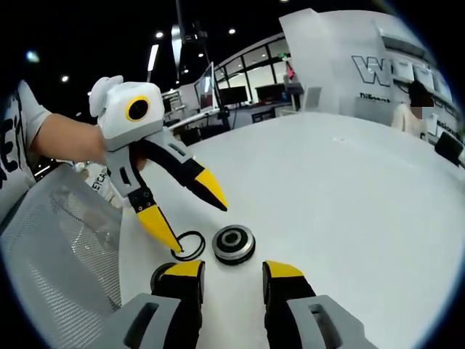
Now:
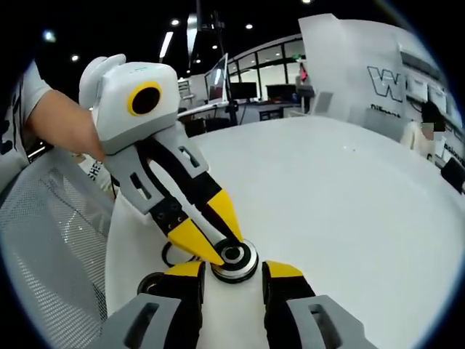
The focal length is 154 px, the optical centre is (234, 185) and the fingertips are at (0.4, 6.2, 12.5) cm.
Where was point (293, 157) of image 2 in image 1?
[284, 153]
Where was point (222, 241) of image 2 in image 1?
[222, 229]
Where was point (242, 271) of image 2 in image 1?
[240, 252]
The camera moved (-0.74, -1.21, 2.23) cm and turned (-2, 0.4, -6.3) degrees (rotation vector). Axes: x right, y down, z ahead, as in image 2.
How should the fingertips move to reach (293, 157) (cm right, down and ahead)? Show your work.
Match in image 1: (284, 153)
Lens distortion: small
Corrected for the turn = (284, 153) rotated by (2, -0.4, 6.3) degrees = (287, 153)
Shift in x = 287 - 293 = -6 px, too small to triangulate
Depth by eye ≈ 31.3 cm
Right of the camera ≈ 13.0 cm
Down from the camera ≈ -6.1 cm
From the fingertips = (right, down, depth) - fingertips = (13.0, -6.1, 31.3) - (0.4, 6.2, 12.5) = (12.6, -12.3, 18.8) cm
Would closing now pinch that exact spot? no
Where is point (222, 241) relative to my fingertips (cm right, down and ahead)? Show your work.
Match in image 1: (222, 229)
Lens distortion: small
Corrected for the turn = (222, 229) rotated by (2, -0.4, 6.3) degrees = (217, 222)
Shift in y = 222 - 241 = -19 px
Pixels from centre = 222 - 185 = 37 px
Depth = (focal length × move down - pixels from centre × move ahead) / shift = (154 × (-1.21) - 37 × 2.23) / (-19) = (-186.34 - 82.51) / (-19) = -268.85 / (-19) = 14.2 cm
Right of the camera ≈ -1.1 cm
Down from the camera ≈ 5.3 cm
From the fingertips = (right, down, depth) - fingertips = (-1.1, 5.3, 14.2) - (0.4, 6.2, 12.5) = (-1.5, -0.9, 1.7) cm
Would closing now pinch that exact spot? no
